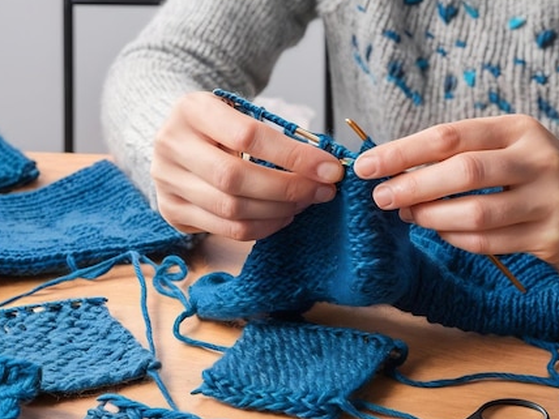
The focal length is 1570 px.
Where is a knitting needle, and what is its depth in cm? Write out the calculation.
Location: (490, 256)
Opposite edges: (346, 119), (525, 291)
Size in pixels = √((525 − 346)² + (291 − 119)²) = 248 px
Real size ≈ 14.5 cm
Distance = focal length × real size ÷ size in pixels = 1570 × 14.5 ÷ 248 = 91.8 cm
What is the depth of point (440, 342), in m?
0.97
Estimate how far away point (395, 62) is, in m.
1.23
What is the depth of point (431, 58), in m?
1.24
